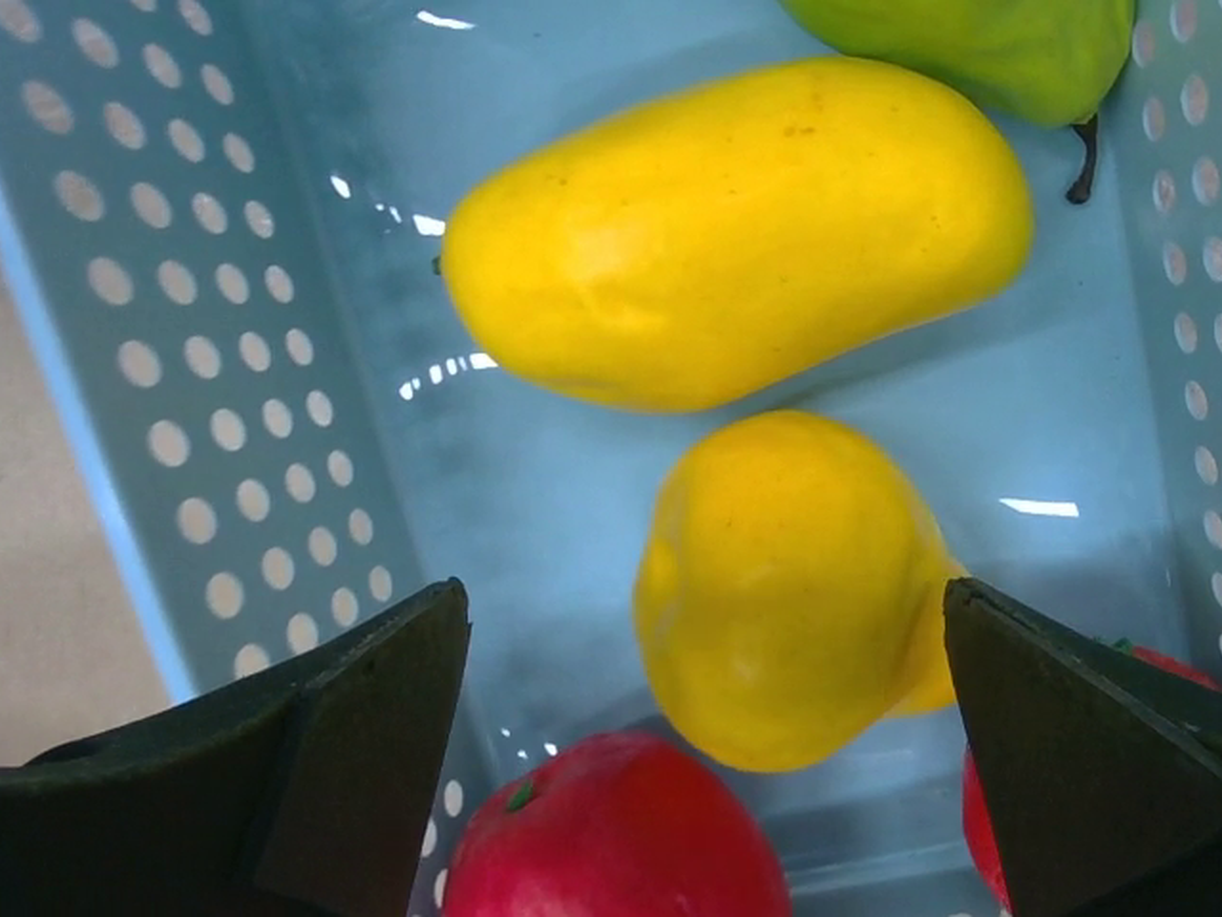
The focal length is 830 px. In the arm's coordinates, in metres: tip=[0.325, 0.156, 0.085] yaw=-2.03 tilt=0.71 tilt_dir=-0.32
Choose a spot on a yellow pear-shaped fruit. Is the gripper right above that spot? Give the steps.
Yellow pear-shaped fruit: pixel (789, 583)
Where the gripper would land: (709, 608)
Error right in the image ≈ 0.015 m
Error up in the image ≈ 0.005 m
Image right, in the arm's axes = (cos(yaw), sin(yaw)) = (cos(-2.03), sin(-2.03)) = (-0.443, -0.896)
Image up, in the arm's axes = (-sin(yaw), cos(yaw)) = (0.896, -0.443)
Move = error right × image right + error up × image up = 0.015 × (-0.443, -0.896) + 0.005 × (0.896, -0.443) = (-0.002, -0.016) m
Target = tip + move = (0.325, 0.156) + (-0.002, -0.016) = (0.323, 0.140) m
Distance to move = √((-0.002)² + (-0.016)²) = 0.016 m
Lined up (within 0.02 m)? 0.016 < 0.02, so yes
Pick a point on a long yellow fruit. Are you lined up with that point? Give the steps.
Long yellow fruit: pixel (734, 230)
Where the gripper would land: (709, 608)
Error right in the image ≈ 0.004 m
Error up in the image ≈ 0.068 m
Image right, in the arm's axes = (cos(yaw), sin(yaw)) = (cos(-2.03), sin(-2.03)) = (-0.443, -0.896)
Image up, in the arm's axes = (-sin(yaw), cos(yaw)) = (0.896, -0.443)
Move = error right × image right + error up × image up = 0.004 × (-0.443, -0.896) + 0.068 × (0.896, -0.443) = (0.059, -0.034) m
Target = tip + move = (0.325, 0.156) + (0.059, -0.034) = (0.384, 0.122) m
Distance to move = √(0.059² + (-0.034)²) = 0.068 m
Lined up (within 0.02 m)? 0.068 ≥ 0.02, so no
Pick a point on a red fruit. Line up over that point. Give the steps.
Red fruit: pixel (617, 841)
Where the gripper would land: (709, 608)
Error right in the image ≈ -0.019 m
Error up in the image ≈ -0.050 m
Image right, in the arm's axes = (cos(yaw), sin(yaw)) = (cos(-2.03), sin(-2.03)) = (-0.443, -0.896)
Image up, in the arm's axes = (-sin(yaw), cos(yaw)) = (0.896, -0.443)
Move = error right × image right + error up × image up = -0.019 × (-0.443, -0.896) + (-0.050) × (0.896, -0.443) = (-0.036, 0.039) m
Target = tip + move = (0.325, 0.156) + (-0.036, 0.039) = (0.289, 0.195) m
Distance to move = √((-0.036)² + 0.039²) = 0.053 m
Lined up before the move (within 0.02 m)? 0.053 ≥ 0.02, so no
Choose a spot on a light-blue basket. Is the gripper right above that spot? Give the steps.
Light-blue basket: pixel (159, 383)
Where the gripper would land: (709, 608)
Error right in the image ≈ -0.100 m
Error up in the image ≈ 0.041 m
Image right, in the arm's axes = (cos(yaw), sin(yaw)) = (cos(-2.03), sin(-2.03)) = (-0.443, -0.896)
Image up, in the arm's axes = (-sin(yaw), cos(yaw)) = (0.896, -0.443)
Move = error right × image right + error up × image up = -0.100 × (-0.443, -0.896) + 0.041 × (0.896, -0.443) = (0.081, 0.071) m
Target = tip + move = (0.325, 0.156) + (0.081, 0.071) = (0.406, 0.227) m
Distance to move = √(0.081² + 0.071²) = 0.108 m
Lined up (within 0.02 m)? 0.108 ≥ 0.02, so no
